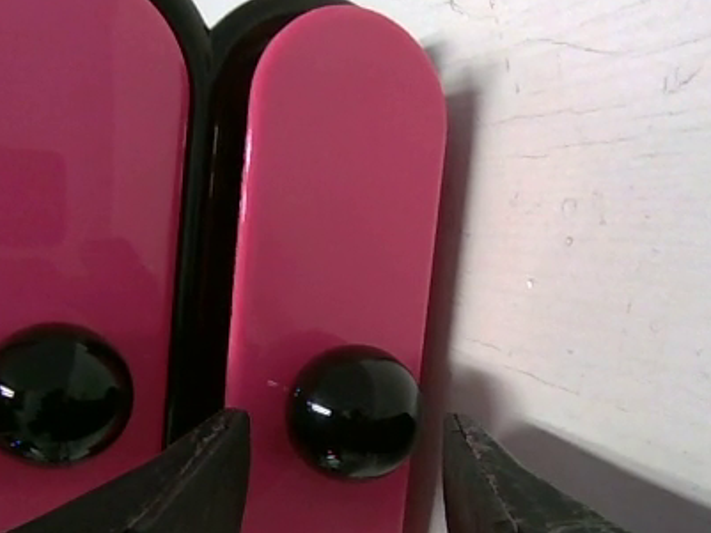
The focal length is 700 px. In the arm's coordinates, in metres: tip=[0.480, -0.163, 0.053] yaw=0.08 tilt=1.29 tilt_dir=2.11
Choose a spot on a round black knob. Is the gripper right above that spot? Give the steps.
Round black knob: at (55, 386)
Going straight down, the gripper lands at: (342, 426)
Gap right in the image ≈ -0.019 m
Gap up in the image ≈ 0.008 m
Image right, in the arm's axes = (cos(yaw), sin(yaw)) = (cos(0.08), sin(0.08)) = (0.997, 0.080)
Image up, in the arm's axes = (-sin(yaw), cos(yaw)) = (-0.080, 0.997)
Move = gap right × image right + gap up × image up = -0.019 × (0.997, 0.080) + 0.008 × (-0.080, 0.997) = (-0.020, 0.006) m
New position = tip + move = (0.480, -0.163) + (-0.020, 0.006) = (0.460, -0.157) m
Distance to move = √((-0.020)² + 0.006²) = 0.021 m
Lined up (within 0.02 m)? 0.021 ≥ 0.02, so no
